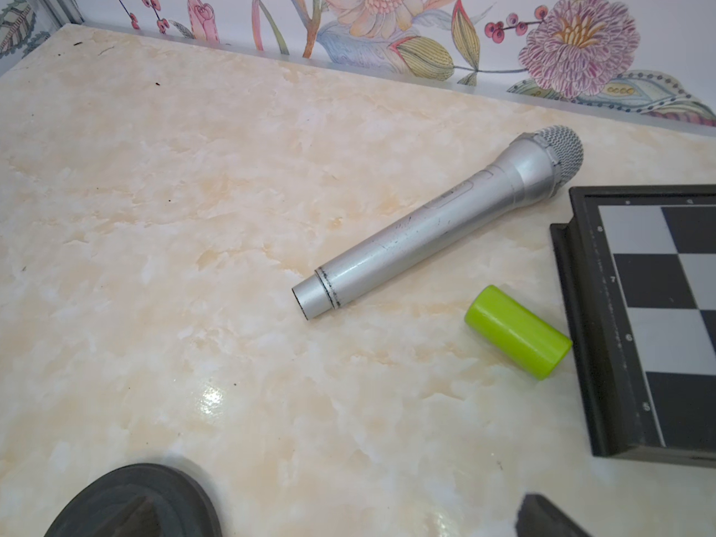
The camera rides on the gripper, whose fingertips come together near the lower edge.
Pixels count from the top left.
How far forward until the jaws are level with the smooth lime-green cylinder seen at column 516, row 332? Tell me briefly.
About 14.3cm.
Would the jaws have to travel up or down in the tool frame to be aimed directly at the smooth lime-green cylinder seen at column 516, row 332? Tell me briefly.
You'd move down.
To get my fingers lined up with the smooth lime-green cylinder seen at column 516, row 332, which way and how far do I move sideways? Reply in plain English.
For the smooth lime-green cylinder seen at column 516, row 332: 11.2cm right.
